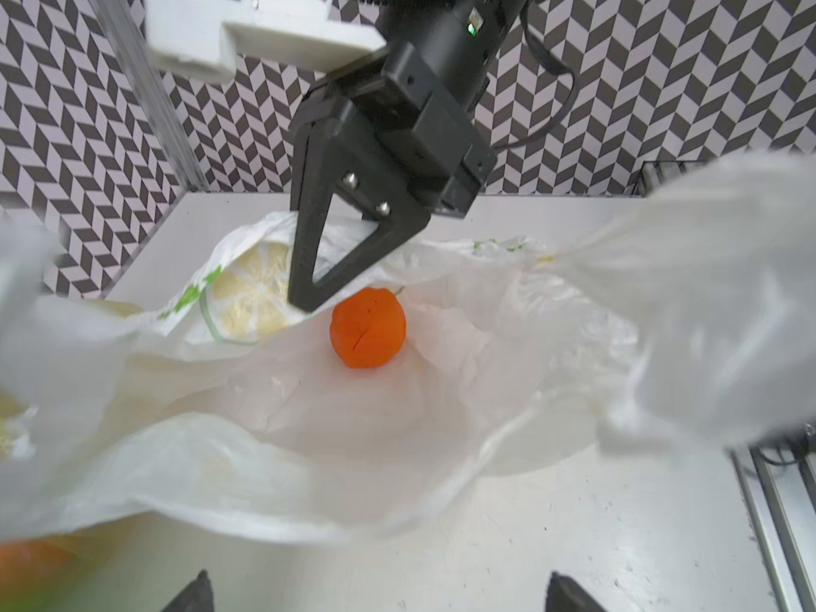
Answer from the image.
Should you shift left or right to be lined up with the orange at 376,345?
Easy: right.
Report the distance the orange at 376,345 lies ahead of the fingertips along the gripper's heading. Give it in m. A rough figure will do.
About 0.28 metres.
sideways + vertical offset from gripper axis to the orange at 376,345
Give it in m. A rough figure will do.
It's 0.02 metres to the right and 0.07 metres down.
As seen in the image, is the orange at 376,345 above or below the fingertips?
The orange at 376,345 appears above the fingertips in the image.
